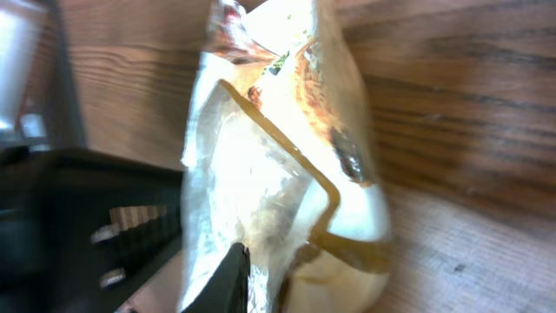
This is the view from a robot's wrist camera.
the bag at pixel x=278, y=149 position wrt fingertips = right 0.1 cm / up 2.4 cm / forward 3.7 cm
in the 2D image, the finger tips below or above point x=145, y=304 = above
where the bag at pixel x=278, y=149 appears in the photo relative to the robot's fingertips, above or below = above
